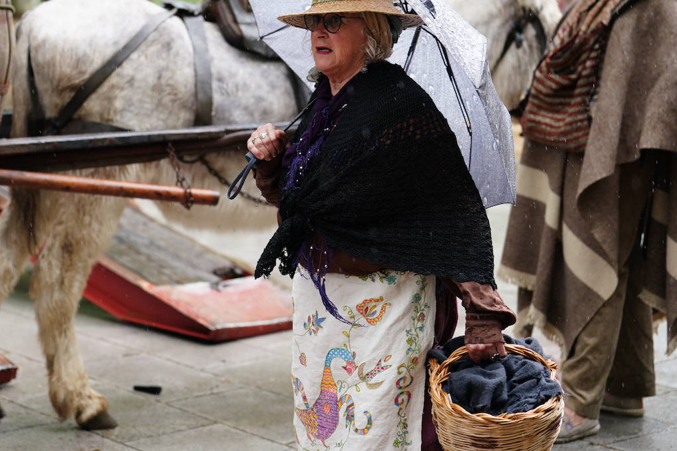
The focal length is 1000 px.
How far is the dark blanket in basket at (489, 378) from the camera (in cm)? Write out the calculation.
Opposite edges: (443, 386), (560, 387)
Real size ≈ 31.9 cm
Apparent size = √((560 − 443)² + (387 − 386)²) = 117 px
Depth = focal length × real size / apparent size = 1000 × 31.9 / 117 = 272.6 cm
